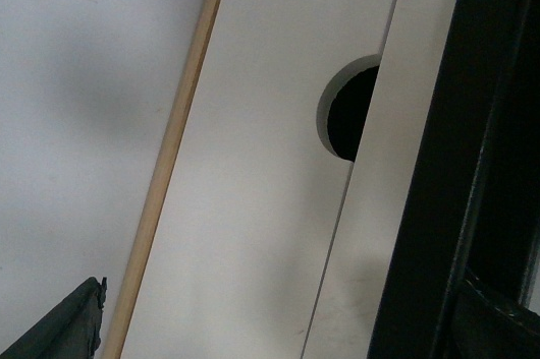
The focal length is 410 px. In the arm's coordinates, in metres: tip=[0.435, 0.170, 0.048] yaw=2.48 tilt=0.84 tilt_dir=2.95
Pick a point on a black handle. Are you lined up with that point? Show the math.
Black handle: at (443, 194)
Spot straight below the gripper: (30, 194)
Offset right in the picture ≈ 0.020 m
Offset up in the picture ≈ 0.025 m
Picture right, in the arm's axes = (cos(yaw), sin(yaw)) = (cos(2.48), sin(2.48)) = (-0.789, 0.614)
Picture up, in the arm's axes = (-sin(yaw), cos(yaw)) = (-0.614, -0.789)
Move = offset right · picture right + offset up · picture up = 0.020 · (-0.789, 0.614) + 0.025 · (-0.614, -0.789) = (-0.031, -0.007) m
New position = tip + move = (0.435, 0.170) + (-0.031, -0.007) = (0.404, 0.163) m
Distance to move = √((-0.031)² + (-0.007)²) = 0.032 m
Lined up (within 0.02 m)? 0.032 ≥ 0.02, so no
